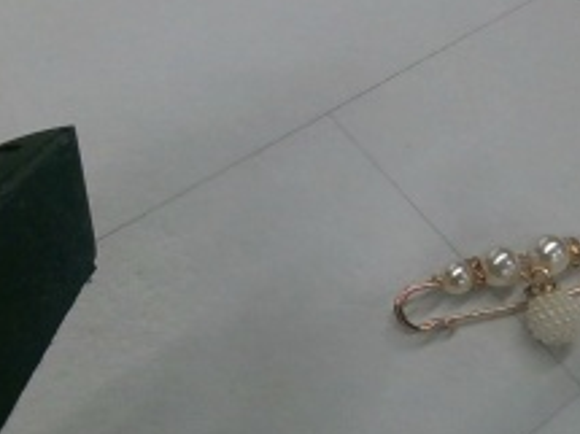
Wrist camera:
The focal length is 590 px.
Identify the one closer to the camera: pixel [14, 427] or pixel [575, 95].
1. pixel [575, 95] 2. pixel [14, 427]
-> 2
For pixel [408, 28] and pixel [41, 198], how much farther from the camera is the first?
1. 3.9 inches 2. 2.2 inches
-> 1
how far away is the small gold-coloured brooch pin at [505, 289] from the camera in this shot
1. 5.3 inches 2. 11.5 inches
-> 1
